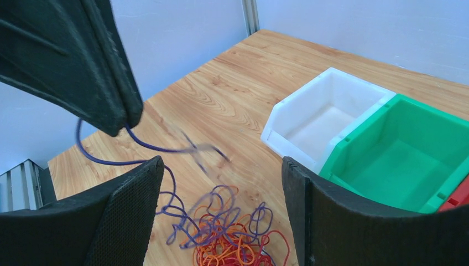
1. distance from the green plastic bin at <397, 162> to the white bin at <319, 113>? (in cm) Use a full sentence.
From the green plastic bin at <397, 162> to the white bin at <319, 113> it is 15.4 centimetres.
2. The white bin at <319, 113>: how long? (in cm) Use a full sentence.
The maximum extent of the white bin at <319, 113> is roughly 18.6 centimetres.
